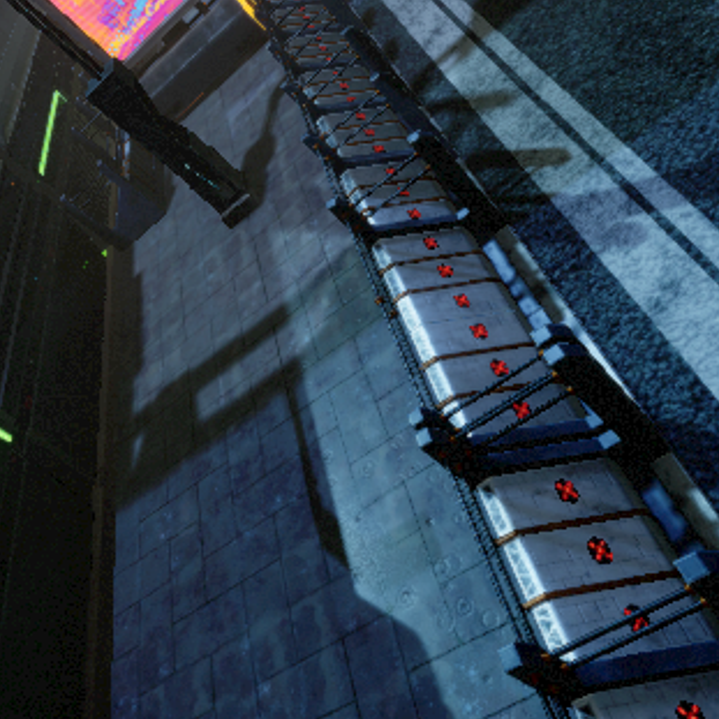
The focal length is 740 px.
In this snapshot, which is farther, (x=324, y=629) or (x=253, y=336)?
(x=253, y=336)

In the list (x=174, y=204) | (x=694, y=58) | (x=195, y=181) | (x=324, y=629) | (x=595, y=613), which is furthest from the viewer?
(x=174, y=204)

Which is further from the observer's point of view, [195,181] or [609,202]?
[195,181]

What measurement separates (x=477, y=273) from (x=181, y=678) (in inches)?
159

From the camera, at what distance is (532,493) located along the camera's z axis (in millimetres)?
4495

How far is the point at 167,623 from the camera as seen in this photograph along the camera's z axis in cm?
663

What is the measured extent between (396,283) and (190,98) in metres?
8.04

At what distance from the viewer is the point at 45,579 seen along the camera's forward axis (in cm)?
696

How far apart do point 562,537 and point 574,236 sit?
2.65 meters

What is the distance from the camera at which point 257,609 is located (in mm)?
6114

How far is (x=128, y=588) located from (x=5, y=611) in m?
1.18

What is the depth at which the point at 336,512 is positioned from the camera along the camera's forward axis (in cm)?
612

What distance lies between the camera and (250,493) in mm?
6798

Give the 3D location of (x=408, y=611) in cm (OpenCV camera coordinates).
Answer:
(28, 167, 534)

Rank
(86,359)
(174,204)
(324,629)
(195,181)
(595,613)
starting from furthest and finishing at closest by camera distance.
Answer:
(174,204) → (86,359) → (195,181) → (324,629) → (595,613)

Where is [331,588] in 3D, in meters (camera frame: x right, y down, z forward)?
(-0.25, 1.67, 5.79)

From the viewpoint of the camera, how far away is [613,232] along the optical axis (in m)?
5.83

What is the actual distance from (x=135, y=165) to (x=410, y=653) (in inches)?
337

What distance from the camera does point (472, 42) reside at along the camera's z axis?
8.17 metres

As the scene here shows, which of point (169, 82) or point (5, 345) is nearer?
point (5, 345)

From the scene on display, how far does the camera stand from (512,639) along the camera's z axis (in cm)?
485

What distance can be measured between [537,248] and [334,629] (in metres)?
3.33

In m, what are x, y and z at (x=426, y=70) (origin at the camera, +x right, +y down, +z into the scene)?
(0.75, -3.39, 8.46)
